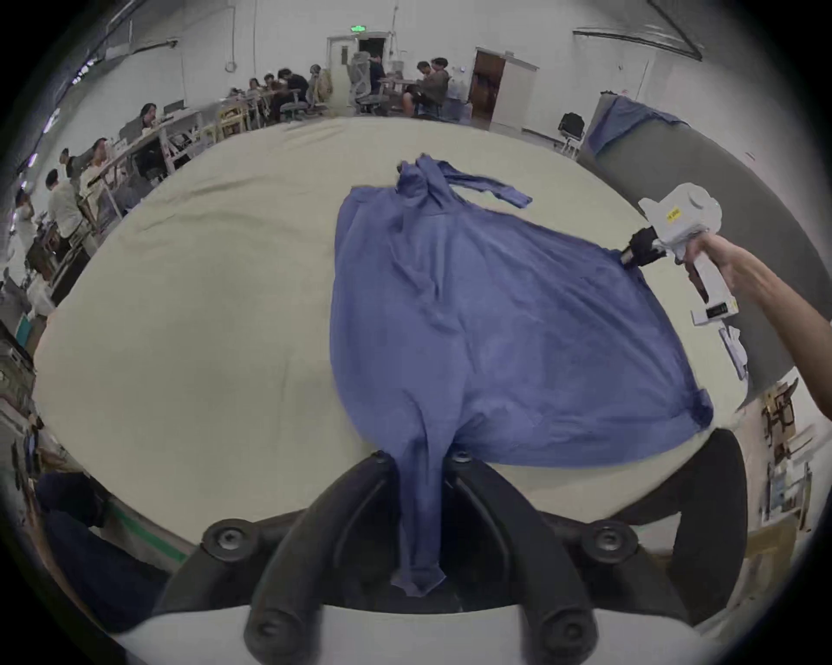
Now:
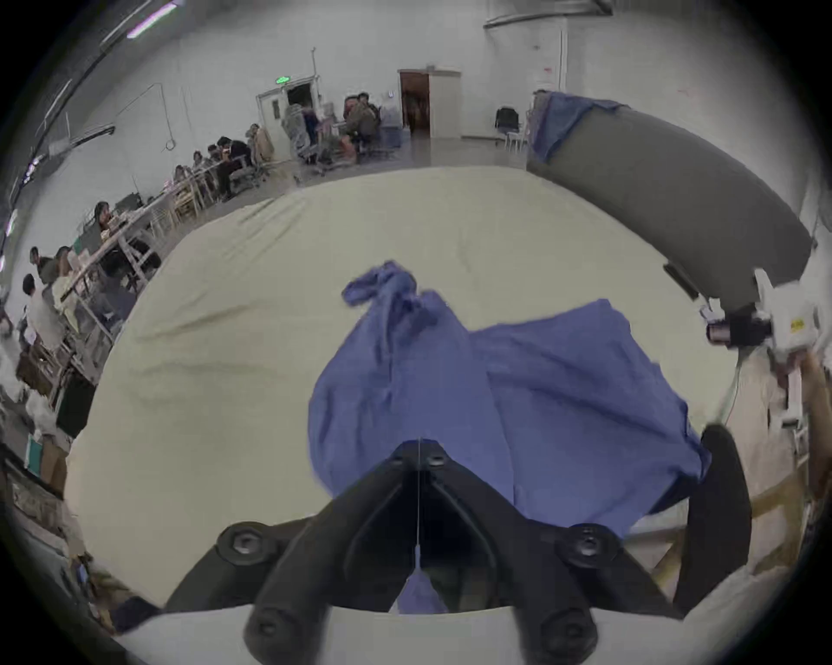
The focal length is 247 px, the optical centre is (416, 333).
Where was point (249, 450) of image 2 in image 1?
[211, 276]
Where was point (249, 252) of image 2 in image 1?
[285, 147]
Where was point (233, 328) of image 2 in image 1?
[247, 190]
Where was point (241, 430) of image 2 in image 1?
[213, 260]
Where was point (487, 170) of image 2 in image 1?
[537, 148]
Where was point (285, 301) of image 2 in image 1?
[306, 176]
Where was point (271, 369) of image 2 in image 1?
[268, 217]
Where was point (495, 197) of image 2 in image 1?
[539, 164]
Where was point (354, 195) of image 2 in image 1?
[401, 128]
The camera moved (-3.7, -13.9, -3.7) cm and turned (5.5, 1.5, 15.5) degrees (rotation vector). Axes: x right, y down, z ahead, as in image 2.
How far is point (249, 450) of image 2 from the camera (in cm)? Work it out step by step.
In image 1: (211, 276)
Lens distortion: too large to triangulate
Estimated depth ≈ 26.4 cm
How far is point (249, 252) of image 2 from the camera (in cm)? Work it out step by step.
In image 1: (285, 147)
Lens distortion: too large to triangulate
Estimated depth ≈ 61.0 cm
